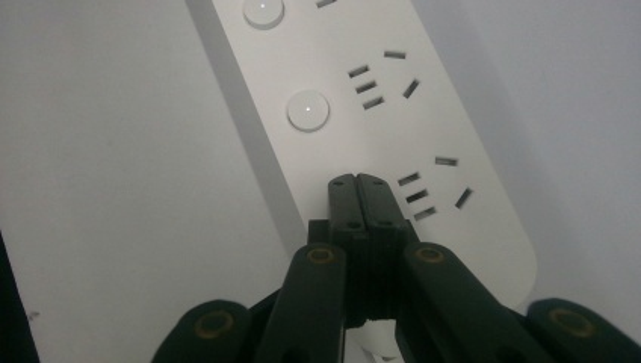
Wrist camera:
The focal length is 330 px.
For the round button at (307,109), the width is 1.4 cm.
The distance separating the round button at (307,109) and the strip at (378,97) is roughly 2.6 cm.
